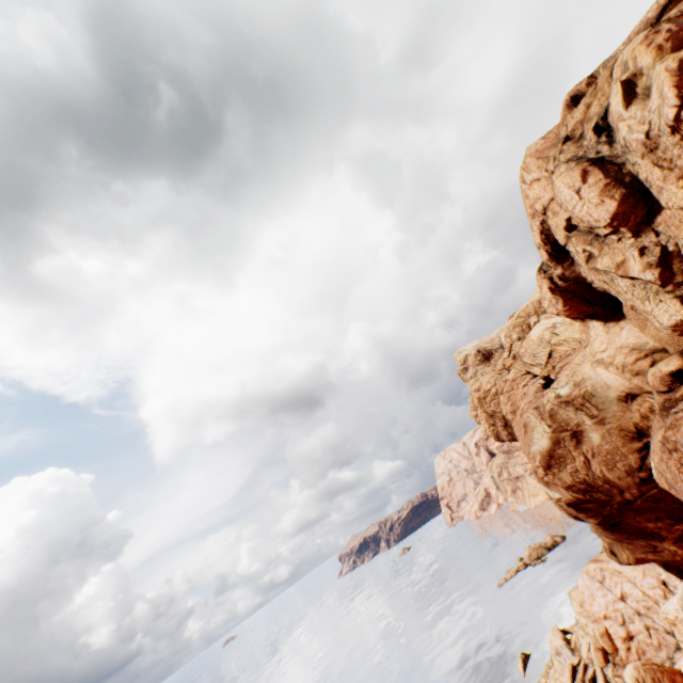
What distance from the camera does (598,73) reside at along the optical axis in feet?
63.8

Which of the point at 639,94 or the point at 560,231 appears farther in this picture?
the point at 560,231

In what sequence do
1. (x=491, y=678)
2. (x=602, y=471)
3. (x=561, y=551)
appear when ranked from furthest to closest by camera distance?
1. (x=561, y=551)
2. (x=491, y=678)
3. (x=602, y=471)

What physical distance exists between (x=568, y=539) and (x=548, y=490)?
61.5 m

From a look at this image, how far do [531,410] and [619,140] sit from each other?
735 inches

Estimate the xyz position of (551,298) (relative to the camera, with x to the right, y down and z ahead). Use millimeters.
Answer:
(12828, -2644, 20891)

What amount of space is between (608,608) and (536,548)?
4608cm

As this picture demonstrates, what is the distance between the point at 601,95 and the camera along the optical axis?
1692 cm

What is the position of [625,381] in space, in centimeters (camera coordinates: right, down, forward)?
(1616, 227, 1941)

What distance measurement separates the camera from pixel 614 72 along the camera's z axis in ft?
47.3

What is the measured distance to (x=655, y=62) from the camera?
1252cm

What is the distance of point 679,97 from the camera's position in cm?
1160

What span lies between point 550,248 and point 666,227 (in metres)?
7.56

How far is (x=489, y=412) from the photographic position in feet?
218

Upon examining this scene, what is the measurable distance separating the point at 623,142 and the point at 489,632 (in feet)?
242

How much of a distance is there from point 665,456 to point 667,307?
8.31m

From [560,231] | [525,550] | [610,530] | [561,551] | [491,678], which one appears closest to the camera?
[560,231]

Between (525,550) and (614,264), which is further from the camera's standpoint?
(525,550)

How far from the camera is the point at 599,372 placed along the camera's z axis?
2042cm

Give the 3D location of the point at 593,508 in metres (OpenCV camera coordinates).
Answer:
(17.92, 11.86, 24.25)

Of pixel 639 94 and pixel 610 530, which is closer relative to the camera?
pixel 639 94

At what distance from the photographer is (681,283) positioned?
13.1 metres

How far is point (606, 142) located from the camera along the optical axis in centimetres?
1454
